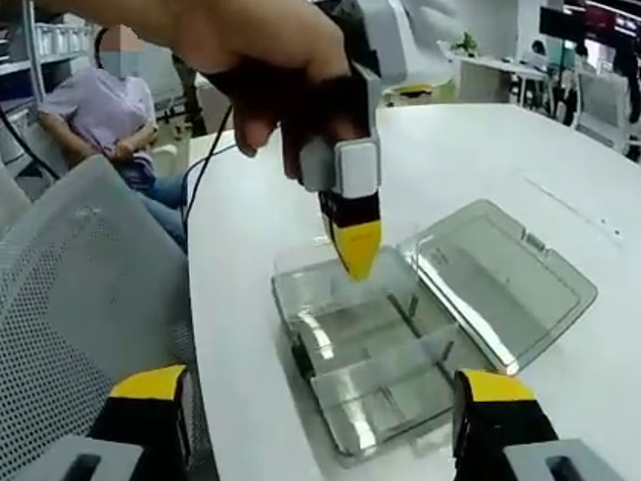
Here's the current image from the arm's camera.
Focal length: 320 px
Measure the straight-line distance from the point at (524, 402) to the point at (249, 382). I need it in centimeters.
21 cm
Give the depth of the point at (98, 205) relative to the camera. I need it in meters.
0.26 m
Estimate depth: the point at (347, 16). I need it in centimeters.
16 cm
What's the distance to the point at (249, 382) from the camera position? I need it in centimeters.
24 cm
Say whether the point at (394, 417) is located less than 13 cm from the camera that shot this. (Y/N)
N
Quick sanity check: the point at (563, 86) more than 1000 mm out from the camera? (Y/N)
Y
